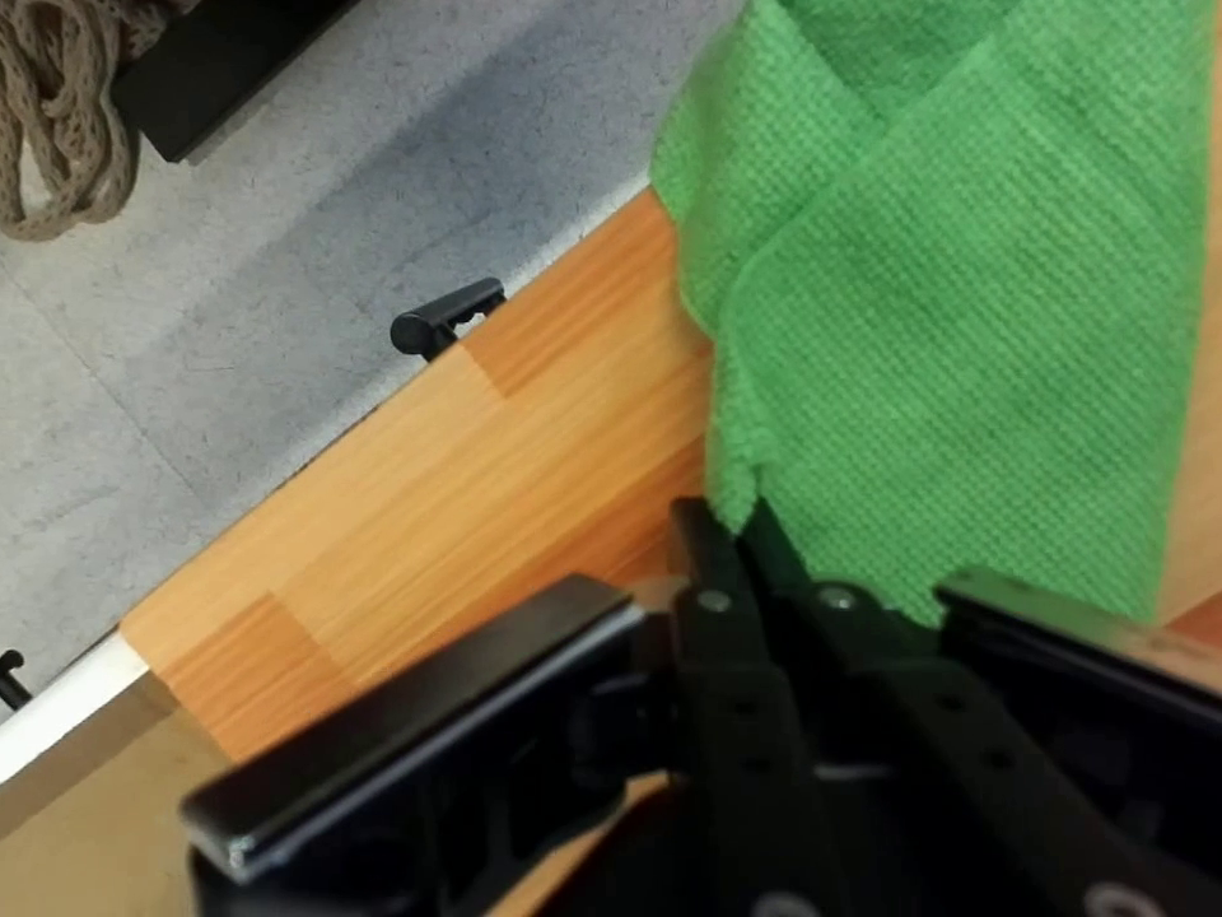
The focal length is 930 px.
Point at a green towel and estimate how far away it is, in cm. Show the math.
Location: (934, 154)
Opposite edges: (691, 311), (1197, 311)
Size in pixels = 1197 - 691 = 506 px
Real size: about 9.0 cm
Distance = focal length * real size / size in pixels = 930 * 9.0 / 506 = 16.5 cm
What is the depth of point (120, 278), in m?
0.83
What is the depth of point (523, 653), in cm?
10.9
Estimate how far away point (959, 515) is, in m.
0.18
